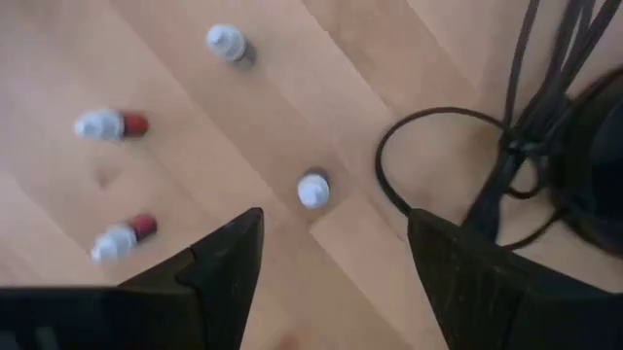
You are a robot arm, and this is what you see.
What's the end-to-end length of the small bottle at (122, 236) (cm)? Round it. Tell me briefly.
My estimate is 5 cm.
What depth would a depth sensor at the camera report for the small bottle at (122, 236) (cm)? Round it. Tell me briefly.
Close to 19 cm.
